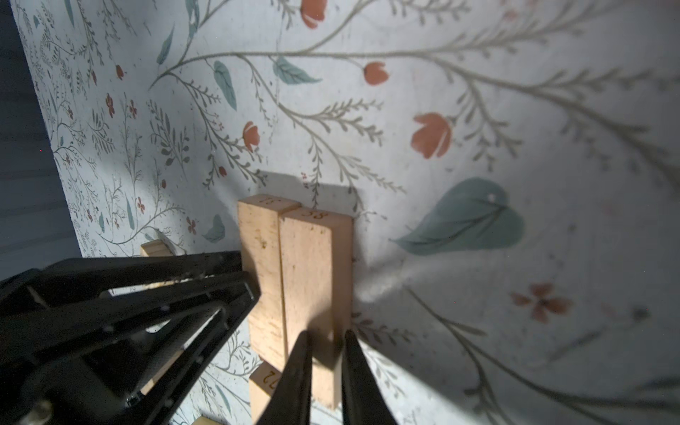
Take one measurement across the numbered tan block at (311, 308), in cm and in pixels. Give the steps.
Actual span ~ 2.7 cm
Opposite edges: (285, 308), (351, 308)
Span in pixels = 351 - 285 = 66 px
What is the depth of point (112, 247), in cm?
28.9
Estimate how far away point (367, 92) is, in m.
0.075
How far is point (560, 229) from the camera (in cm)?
5.6
